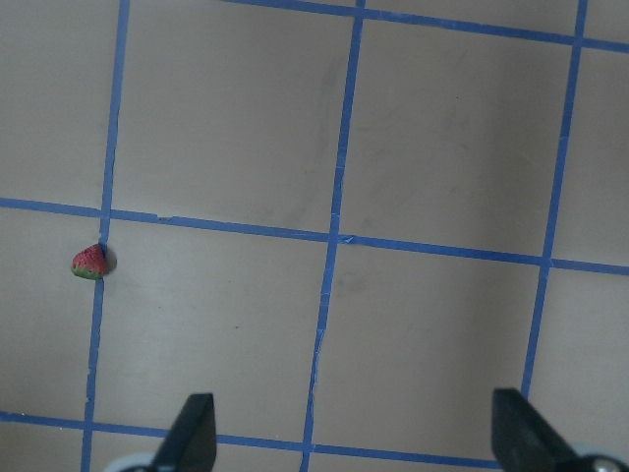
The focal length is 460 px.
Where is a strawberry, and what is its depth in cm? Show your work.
Position in the image: (88, 263)
Edges: (82, 250), (96, 278)
Size in pixels = √((96 − 82)² + (278 − 250)²) = 31 px
Real size ≈ 3.2 cm
Distance = focal length × real size / size in pixels = 460 × 3.2 / 31 = 47.5 cm
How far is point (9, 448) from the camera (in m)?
0.50
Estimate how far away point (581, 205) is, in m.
0.50
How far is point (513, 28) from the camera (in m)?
0.48
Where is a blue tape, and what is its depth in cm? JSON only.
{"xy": [573, 74], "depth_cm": 48.5}
